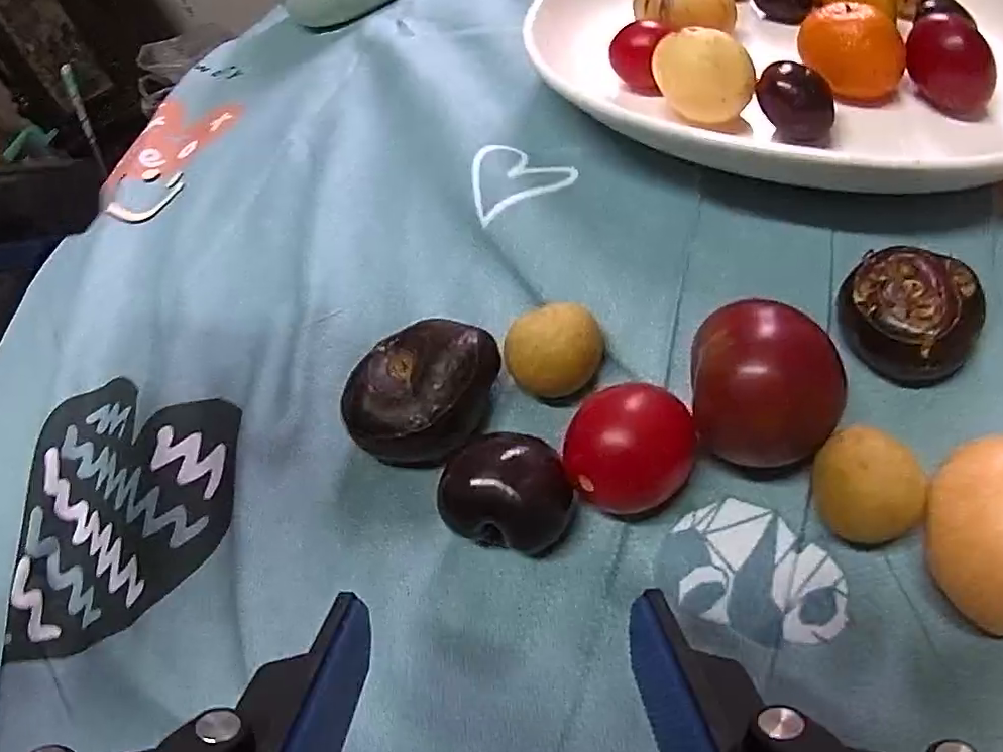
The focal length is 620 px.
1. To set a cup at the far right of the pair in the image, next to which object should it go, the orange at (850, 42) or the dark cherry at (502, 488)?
The orange.
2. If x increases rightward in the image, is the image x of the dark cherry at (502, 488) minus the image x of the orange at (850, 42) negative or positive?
Negative.
